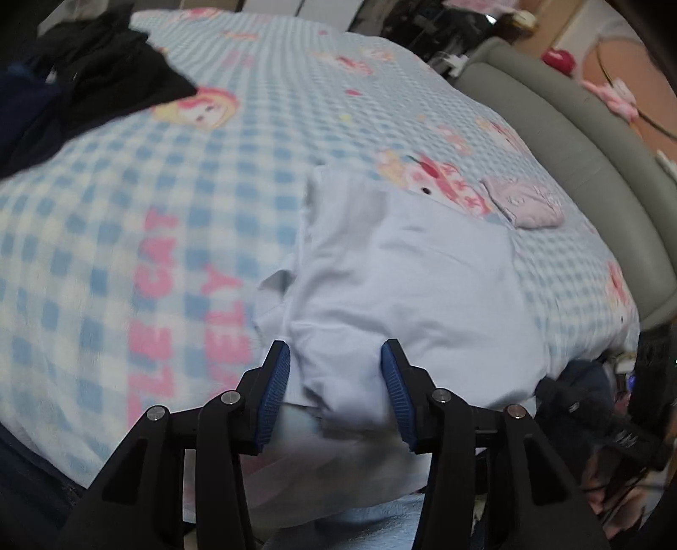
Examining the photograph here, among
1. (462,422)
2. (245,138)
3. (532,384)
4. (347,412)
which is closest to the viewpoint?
(462,422)

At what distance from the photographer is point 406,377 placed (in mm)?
88

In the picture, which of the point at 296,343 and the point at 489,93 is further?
the point at 489,93

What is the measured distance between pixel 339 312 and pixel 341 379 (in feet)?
0.103

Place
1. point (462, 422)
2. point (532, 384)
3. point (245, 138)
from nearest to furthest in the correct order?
1. point (462, 422)
2. point (532, 384)
3. point (245, 138)

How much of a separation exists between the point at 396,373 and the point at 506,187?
0.488m

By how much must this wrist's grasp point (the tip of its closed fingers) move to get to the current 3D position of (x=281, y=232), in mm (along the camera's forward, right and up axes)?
(28, -32, 64)

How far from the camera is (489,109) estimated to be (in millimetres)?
666

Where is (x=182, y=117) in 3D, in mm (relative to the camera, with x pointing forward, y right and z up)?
(189, -149, 160)

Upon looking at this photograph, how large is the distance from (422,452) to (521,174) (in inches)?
25.90

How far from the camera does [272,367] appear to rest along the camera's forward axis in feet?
0.308

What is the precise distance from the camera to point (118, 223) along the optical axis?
0.110 m

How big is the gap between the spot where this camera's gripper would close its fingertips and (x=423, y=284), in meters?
0.060

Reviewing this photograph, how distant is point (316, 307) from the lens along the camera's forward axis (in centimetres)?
12.2

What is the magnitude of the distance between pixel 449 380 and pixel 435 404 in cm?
5.6

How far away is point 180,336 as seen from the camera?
0.343 feet

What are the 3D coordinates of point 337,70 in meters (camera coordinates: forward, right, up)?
(0.470, 0.008, 0.494)

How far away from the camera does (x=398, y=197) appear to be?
170 millimetres

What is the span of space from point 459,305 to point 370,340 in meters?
0.061

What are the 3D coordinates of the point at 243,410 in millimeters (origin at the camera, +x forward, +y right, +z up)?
(71, -28, -41)

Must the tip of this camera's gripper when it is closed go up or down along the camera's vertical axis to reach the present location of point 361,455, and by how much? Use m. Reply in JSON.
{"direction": "down", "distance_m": 0.055}

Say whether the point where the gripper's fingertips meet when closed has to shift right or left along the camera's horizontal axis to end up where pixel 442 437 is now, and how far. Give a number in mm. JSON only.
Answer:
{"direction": "right", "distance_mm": 30}

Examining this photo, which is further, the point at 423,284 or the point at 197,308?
the point at 423,284

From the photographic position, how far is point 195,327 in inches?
4.33

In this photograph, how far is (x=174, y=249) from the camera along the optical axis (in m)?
0.123

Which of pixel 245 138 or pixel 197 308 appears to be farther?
pixel 245 138

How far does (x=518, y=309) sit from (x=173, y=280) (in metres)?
0.223
